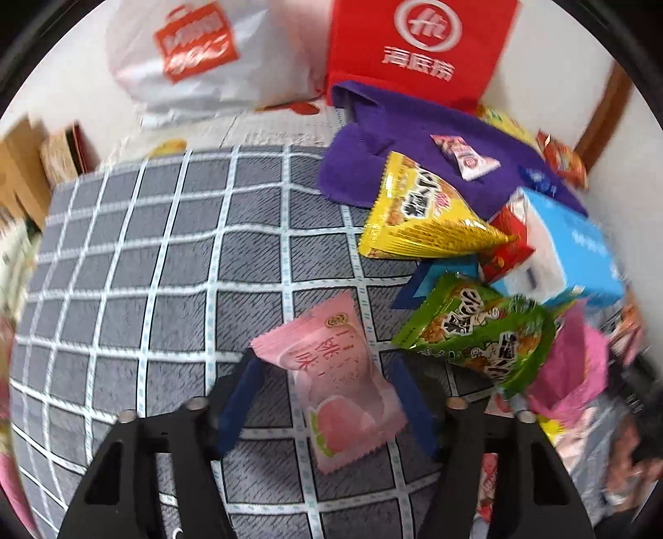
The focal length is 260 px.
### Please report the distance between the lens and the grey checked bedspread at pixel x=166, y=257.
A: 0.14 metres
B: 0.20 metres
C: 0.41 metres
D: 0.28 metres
A

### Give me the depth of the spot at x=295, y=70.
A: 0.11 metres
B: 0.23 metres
B

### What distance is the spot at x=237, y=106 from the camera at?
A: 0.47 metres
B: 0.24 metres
B

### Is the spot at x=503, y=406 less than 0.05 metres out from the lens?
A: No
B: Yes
A

